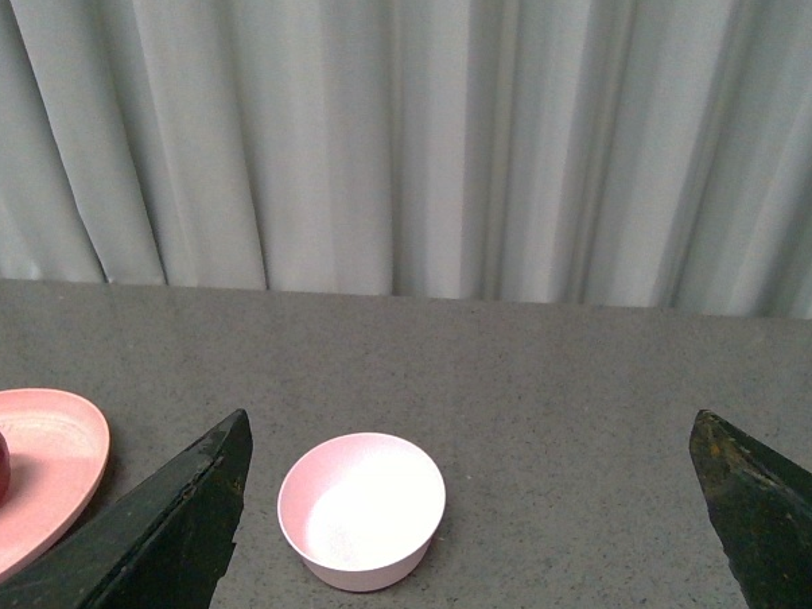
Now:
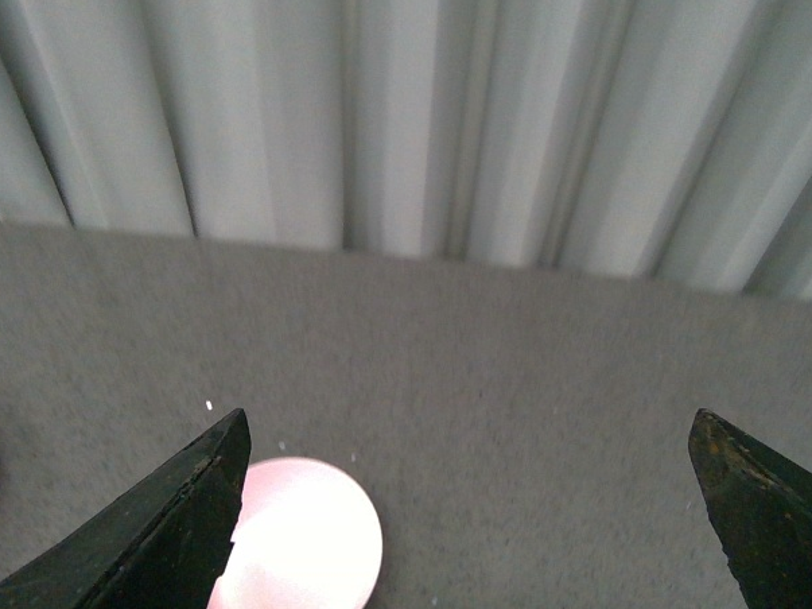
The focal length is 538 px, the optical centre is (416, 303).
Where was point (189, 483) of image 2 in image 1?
on the gripper
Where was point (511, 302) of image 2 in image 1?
[541, 329]
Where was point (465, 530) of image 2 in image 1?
[513, 497]
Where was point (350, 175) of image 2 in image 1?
[398, 233]
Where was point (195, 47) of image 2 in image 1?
[278, 134]
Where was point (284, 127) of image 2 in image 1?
[346, 193]
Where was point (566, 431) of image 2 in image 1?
[597, 423]
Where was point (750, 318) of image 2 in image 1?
[759, 334]
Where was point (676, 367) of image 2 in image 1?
[693, 373]
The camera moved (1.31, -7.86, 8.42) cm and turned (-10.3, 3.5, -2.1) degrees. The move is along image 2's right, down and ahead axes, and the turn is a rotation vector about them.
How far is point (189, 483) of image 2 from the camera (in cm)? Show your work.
Same point in image 1: it moves with the camera, so can't triangulate
Depth by eye ≈ 7.8 cm
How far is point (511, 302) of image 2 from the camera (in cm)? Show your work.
Same point in image 1: (541, 329)
Lens distortion: small
Corrected for the turn = (541, 329) rotated by (10.3, -3.5, 2.1) degrees = (508, 236)
Disparity in y = 236 - 302 = -66 px
Pixels from centre = 236 - 303 = -67 px
Depth = (focal length · move down - pixels from centre · move ahead) / disparity = (538 · (-7.86) - (-67) · 8.42) / (-66) = (-4228.68 - (-564.14)) / (-66) = -3664.54 / (-66) = 55.5 cm
